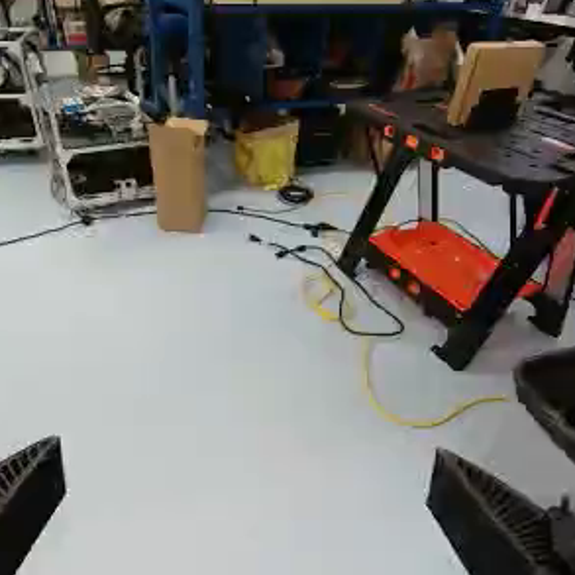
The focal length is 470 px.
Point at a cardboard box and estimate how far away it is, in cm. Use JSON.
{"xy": [177, 144], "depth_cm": 206.5}
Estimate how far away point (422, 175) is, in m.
1.806
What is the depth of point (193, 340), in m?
1.664
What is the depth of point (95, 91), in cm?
269.4
